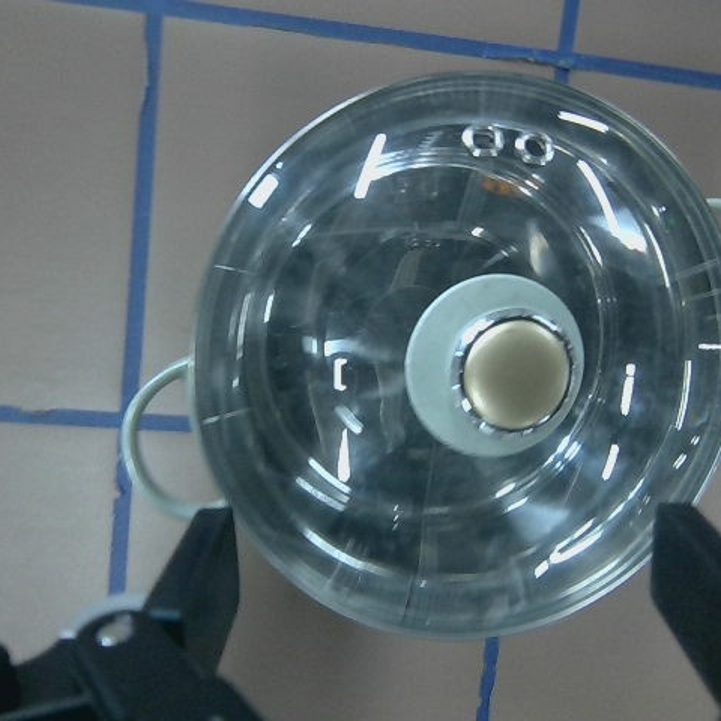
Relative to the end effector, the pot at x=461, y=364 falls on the right.
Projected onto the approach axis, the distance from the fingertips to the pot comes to 8.7 centimeters.
